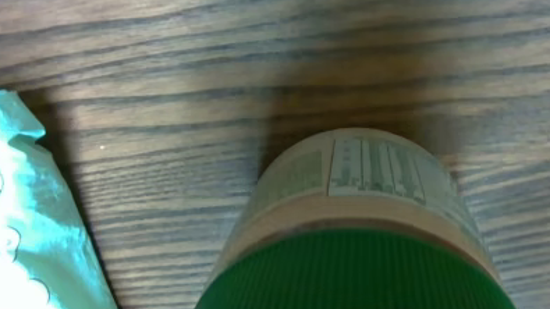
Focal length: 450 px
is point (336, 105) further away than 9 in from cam no
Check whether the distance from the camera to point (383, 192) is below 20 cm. yes
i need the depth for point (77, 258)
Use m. ~0.155 m
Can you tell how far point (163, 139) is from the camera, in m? ~0.145 m
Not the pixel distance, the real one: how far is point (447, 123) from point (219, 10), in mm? ~72 mm
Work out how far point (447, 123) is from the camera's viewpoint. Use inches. ~5.0 in
